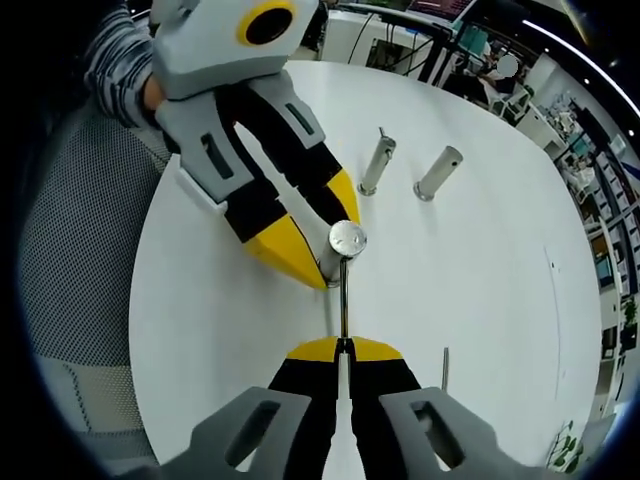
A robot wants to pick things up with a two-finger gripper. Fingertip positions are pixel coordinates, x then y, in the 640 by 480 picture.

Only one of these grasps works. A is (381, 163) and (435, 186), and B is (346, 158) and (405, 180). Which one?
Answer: B

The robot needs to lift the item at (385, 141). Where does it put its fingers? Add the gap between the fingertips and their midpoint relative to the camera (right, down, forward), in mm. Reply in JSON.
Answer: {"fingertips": [[347, 163], [404, 172]], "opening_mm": 52, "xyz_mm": [39, -66, 172]}

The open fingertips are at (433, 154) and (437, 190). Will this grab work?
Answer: Yes

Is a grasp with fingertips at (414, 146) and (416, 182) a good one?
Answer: No

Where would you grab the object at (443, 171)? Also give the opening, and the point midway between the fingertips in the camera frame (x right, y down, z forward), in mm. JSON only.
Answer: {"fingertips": [[423, 158], [455, 186]], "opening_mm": 42, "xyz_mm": [105, -71, 181]}

